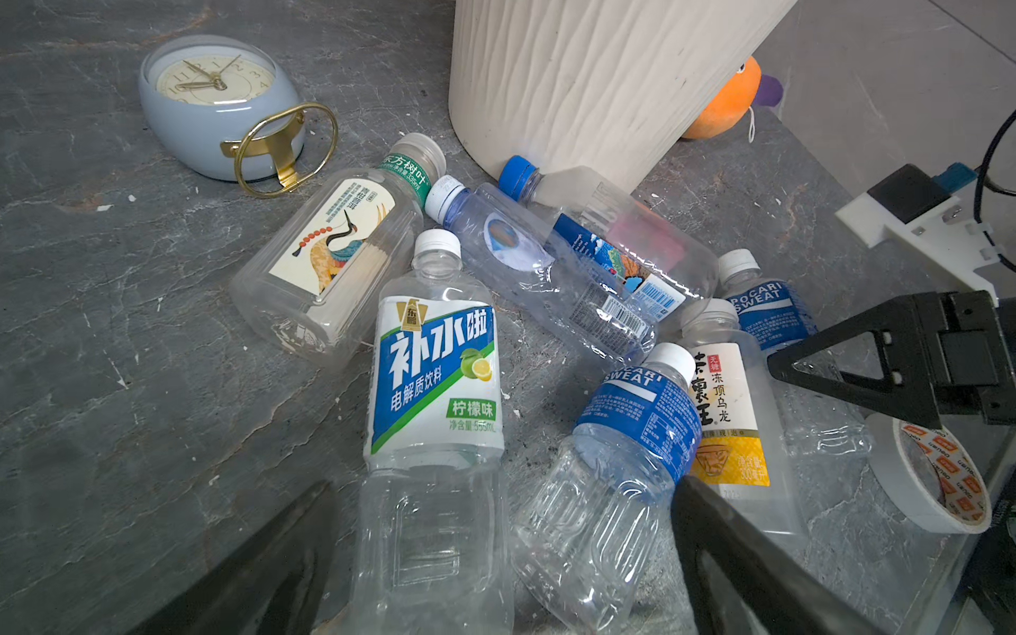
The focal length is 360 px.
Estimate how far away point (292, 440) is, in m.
0.19
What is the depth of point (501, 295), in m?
0.26
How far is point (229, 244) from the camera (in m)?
0.23
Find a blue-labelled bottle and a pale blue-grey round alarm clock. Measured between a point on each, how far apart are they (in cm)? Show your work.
Blue-labelled bottle: pixel (524, 261), depth ≈ 23.2 cm
Pale blue-grey round alarm clock: pixel (213, 84), depth ≈ 22.5 cm
Gap across the image ≈ 22.3 cm
Depth gap = 23.2 - 22.5 = 0.7 cm
Total distance = √(gap across the image² + depth gap²) = √(22.3² + 0.7²) = 22.3 cm
